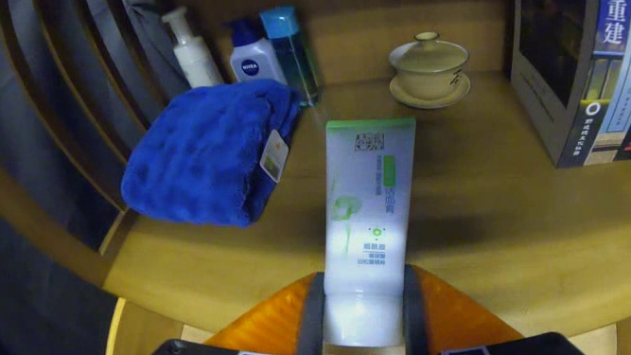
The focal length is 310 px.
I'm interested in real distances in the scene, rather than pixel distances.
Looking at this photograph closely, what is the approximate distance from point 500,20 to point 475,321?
0.37m

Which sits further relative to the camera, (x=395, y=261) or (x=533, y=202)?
(x=533, y=202)

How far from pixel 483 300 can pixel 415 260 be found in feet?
0.19

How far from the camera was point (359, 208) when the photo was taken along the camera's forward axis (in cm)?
13.3

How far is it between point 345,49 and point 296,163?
0.19 m

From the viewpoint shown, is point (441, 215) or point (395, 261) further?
point (441, 215)

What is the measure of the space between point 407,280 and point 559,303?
0.12 metres

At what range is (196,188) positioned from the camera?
250 millimetres

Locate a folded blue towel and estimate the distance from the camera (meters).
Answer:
(209,153), 0.264 meters

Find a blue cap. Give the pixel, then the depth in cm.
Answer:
(245,32), 32.6 cm

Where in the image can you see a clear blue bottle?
(294, 49)

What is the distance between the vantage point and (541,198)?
19.8cm

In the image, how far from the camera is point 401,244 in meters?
0.13

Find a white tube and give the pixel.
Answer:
(367, 205)

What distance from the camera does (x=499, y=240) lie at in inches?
7.46

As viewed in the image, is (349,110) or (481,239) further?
(349,110)

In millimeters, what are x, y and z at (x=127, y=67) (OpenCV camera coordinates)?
(-235, -142, 304)

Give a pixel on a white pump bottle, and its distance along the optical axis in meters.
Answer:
[192, 52], 0.360 meters

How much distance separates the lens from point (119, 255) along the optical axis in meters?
0.29

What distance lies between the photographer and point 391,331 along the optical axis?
11.5cm

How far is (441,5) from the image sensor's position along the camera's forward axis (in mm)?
287

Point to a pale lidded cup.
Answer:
(429, 63)

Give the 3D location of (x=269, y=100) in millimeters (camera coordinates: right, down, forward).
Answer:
(-49, -89, 307)
